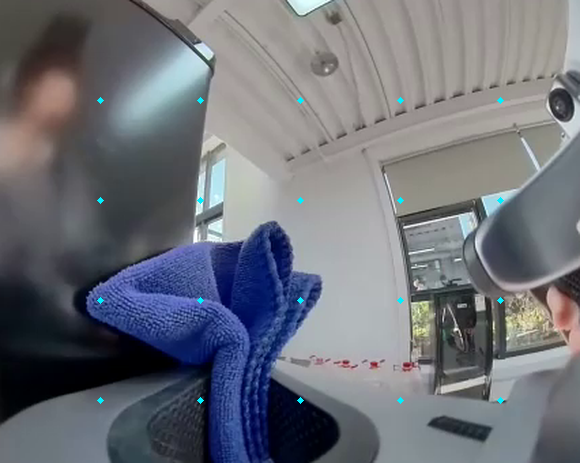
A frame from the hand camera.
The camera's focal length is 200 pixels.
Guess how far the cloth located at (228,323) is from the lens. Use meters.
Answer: Roughly 0.08 metres from the viewpoint.
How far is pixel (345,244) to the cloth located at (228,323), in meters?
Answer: They're about 2.30 metres apart.
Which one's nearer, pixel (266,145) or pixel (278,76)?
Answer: Pixel (278,76) is closer to the camera.
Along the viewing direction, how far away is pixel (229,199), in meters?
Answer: Roughly 3.41 metres from the viewpoint.
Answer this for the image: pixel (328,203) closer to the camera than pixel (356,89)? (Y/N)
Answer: N
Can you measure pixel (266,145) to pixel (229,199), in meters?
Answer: Best guess: 1.31 metres.
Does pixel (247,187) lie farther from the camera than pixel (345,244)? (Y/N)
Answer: Y
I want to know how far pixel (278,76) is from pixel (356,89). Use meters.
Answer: ~0.78 metres
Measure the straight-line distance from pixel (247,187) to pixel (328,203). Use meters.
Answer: That's roughly 1.40 metres.
